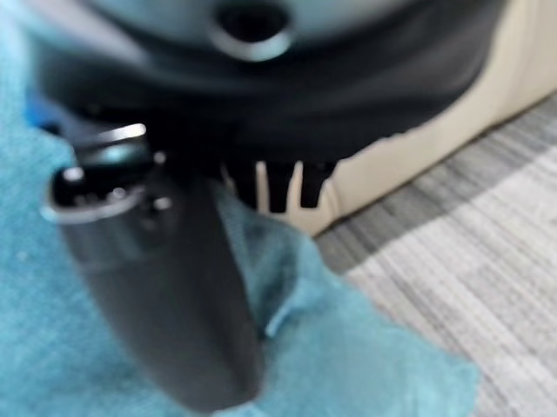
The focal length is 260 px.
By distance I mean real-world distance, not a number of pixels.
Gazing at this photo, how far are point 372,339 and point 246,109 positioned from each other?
0.128 m

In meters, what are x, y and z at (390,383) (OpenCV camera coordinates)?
(0.054, 0.081, 0.127)

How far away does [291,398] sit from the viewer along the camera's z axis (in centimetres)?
10.7

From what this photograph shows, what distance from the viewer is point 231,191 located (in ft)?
0.306

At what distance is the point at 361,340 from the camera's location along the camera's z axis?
12.9cm

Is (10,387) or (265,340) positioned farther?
(265,340)

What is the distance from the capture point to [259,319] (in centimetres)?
11.3

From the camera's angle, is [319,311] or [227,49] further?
[319,311]

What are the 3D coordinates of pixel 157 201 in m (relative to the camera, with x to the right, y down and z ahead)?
(-0.025, -0.003, 0.055)

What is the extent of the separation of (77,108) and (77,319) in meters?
0.059

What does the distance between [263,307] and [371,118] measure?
8.6 centimetres

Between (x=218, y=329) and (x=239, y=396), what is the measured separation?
0.096ft

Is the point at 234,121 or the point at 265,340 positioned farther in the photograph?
the point at 265,340

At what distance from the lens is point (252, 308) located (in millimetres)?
111

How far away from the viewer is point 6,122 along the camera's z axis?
0.061 metres

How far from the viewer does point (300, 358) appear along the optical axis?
113 millimetres

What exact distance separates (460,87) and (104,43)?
0.231 feet

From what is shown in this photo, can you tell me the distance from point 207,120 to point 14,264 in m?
0.063

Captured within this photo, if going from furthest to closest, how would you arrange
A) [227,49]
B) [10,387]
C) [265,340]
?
[265,340]
[10,387]
[227,49]

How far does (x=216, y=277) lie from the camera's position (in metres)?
0.067

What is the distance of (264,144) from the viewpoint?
2.66 inches

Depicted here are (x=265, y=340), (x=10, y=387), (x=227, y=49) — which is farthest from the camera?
(x=265, y=340)

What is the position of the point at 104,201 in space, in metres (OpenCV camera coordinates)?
(-0.034, -0.003, 0.052)
